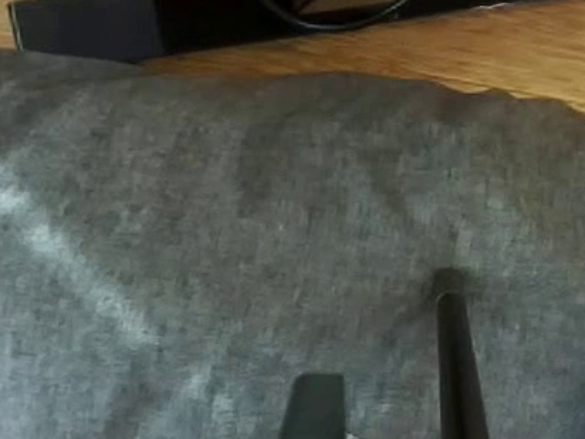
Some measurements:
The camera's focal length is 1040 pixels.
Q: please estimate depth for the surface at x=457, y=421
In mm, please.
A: approx. 510 millimeters
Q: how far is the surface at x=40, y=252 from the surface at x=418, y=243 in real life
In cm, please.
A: approx. 25.0 centimeters
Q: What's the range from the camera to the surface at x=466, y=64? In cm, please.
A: approx. 118.2 centimeters
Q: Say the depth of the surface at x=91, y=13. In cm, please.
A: approx. 101.8 centimeters
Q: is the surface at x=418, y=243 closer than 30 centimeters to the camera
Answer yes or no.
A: no
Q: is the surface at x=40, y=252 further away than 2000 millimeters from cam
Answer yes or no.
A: no
